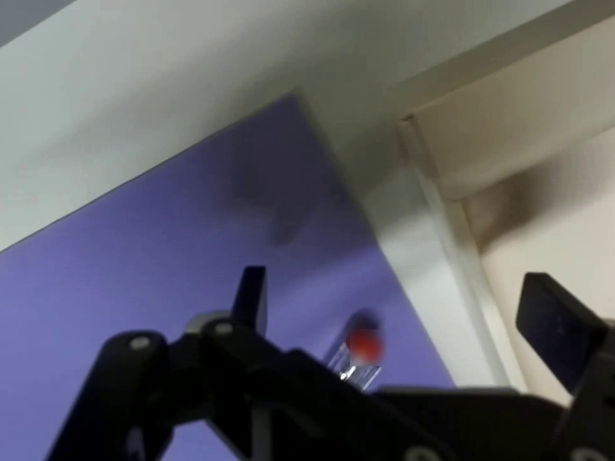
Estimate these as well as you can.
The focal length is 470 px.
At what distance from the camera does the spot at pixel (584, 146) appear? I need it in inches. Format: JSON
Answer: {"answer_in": 7.5}
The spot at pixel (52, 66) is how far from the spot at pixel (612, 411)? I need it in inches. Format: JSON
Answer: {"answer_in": 7.7}
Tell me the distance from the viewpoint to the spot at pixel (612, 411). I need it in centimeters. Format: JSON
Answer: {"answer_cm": 8.2}
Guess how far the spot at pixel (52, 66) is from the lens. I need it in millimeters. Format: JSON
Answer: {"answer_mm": 173}
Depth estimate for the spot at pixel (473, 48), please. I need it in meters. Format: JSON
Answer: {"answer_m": 0.184}
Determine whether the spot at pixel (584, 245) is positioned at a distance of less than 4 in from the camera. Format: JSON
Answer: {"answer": false}
